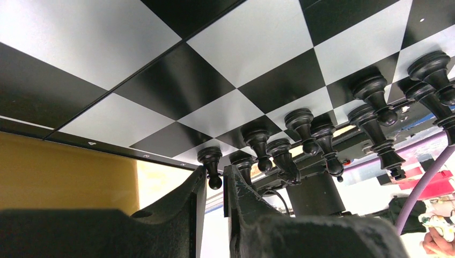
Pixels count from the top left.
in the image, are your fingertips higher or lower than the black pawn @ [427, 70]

Lower

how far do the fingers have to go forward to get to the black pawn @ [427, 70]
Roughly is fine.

Approx. 0.01 m

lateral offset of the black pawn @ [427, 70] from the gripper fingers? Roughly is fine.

Right by 0.10 m

